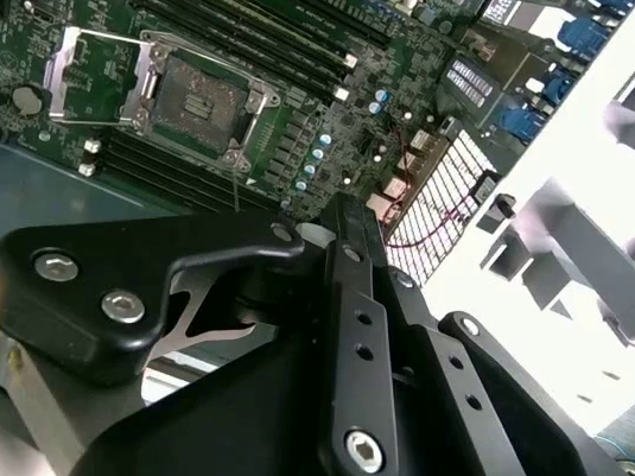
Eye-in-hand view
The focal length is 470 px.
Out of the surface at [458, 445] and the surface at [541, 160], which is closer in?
The surface at [458, 445].

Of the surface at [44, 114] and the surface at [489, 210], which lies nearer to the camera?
The surface at [489, 210].

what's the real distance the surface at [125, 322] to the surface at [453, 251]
0.177 m.

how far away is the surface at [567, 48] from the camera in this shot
0.214 m.

